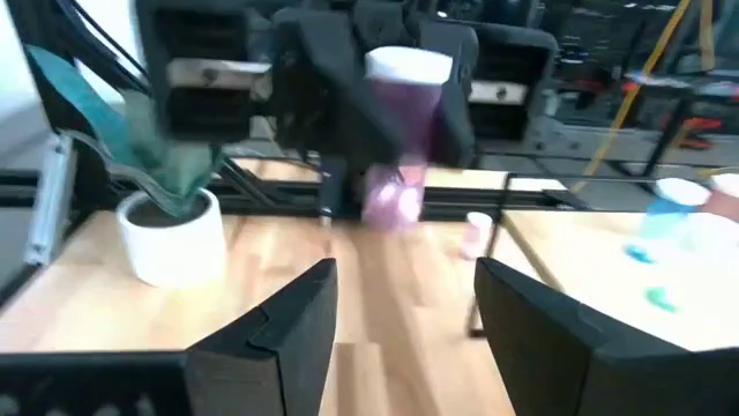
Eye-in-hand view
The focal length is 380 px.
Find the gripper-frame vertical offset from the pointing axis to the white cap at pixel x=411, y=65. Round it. 6 cm up
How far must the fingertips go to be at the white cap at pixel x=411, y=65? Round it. Approx. 8 cm
